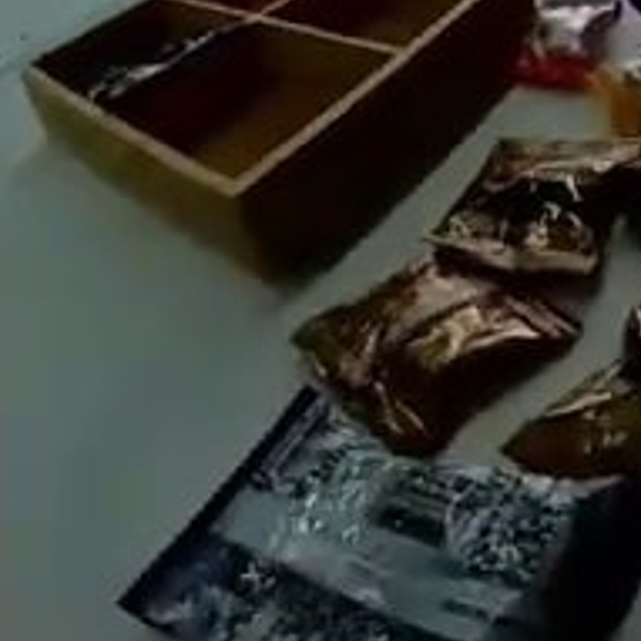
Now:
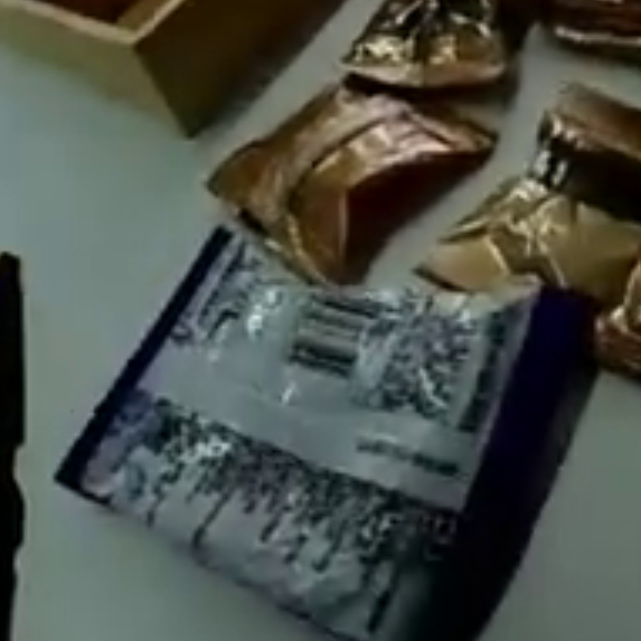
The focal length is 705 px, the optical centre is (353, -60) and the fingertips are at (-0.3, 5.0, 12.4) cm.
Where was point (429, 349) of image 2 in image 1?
[516, 526]
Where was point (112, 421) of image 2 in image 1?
[185, 558]
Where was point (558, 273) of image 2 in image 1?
[638, 464]
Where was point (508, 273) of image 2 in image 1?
[592, 461]
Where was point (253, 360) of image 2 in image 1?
[338, 519]
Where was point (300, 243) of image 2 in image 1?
[389, 413]
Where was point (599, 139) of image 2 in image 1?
out of view
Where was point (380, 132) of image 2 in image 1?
[473, 312]
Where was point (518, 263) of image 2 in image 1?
[601, 452]
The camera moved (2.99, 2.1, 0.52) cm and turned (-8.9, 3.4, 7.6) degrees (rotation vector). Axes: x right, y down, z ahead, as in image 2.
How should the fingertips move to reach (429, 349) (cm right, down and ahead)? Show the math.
Match in image 1: (516, 526)
Lens distortion: too large to triangulate
Depth by eye ~ 13.3 cm
Right of the camera ~ 1.6 cm
Down from the camera ~ 8.8 cm
From the fingertips = (right, down, depth) - fingertips = (1.6, 8.8, 13.3) - (-0.3, 5.0, 12.4) = (1.9, 3.8, 0.9) cm
Between the fingers? no
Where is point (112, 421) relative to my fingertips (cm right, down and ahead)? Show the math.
Match in image 1: (185, 558)
Lens distortion: too large to triangulate
Depth by eye ~ 14.0 cm
Right of the camera ~ -6.1 cm
Down from the camera ~ 12.2 cm
From the fingertips = (right, down, depth) - fingertips = (-6.1, 12.2, 14.0) - (-0.3, 5.0, 12.4) = (-5.8, 7.2, 1.6) cm
Between the fingers? no
